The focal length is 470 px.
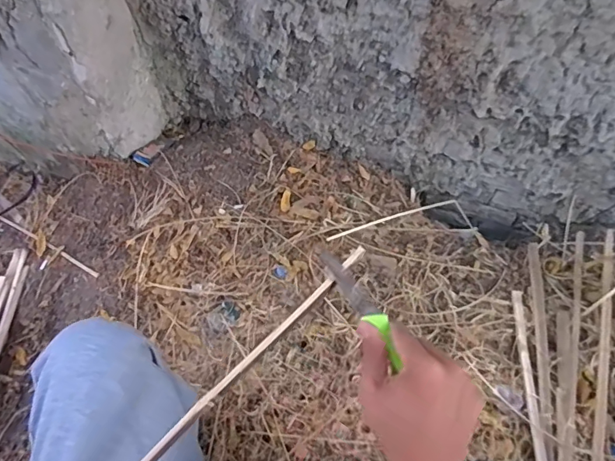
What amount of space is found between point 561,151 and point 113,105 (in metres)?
0.928

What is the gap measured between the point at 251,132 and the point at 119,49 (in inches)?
13.46

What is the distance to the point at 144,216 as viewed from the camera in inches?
41.14

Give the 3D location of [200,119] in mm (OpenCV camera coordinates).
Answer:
(-281, -292, 1201)

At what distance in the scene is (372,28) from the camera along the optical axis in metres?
0.871

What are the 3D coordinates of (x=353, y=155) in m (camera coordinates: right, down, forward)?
(0.106, -0.176, 1.108)

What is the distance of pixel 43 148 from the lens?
3.554ft

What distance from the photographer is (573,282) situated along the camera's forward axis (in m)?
0.951

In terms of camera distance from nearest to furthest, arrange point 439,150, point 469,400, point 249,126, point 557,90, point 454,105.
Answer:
1. point 469,400
2. point 557,90
3. point 454,105
4. point 439,150
5. point 249,126

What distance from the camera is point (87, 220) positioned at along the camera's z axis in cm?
106.9

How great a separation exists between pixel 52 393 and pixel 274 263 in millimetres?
600

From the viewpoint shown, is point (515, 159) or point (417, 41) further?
point (515, 159)

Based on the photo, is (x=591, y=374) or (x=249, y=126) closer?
(x=591, y=374)

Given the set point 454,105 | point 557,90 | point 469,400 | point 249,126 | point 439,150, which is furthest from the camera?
point 249,126

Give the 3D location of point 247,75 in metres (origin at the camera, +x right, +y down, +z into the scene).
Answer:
(-0.136, -0.348, 1.036)

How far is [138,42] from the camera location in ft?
3.390

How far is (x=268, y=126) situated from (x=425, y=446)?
891 millimetres

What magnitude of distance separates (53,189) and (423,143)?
904 mm

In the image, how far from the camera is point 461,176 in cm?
106.5

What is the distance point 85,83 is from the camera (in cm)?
93.0

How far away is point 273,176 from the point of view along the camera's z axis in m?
1.098

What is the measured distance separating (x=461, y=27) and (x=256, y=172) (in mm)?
522

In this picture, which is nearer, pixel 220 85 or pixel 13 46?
pixel 13 46
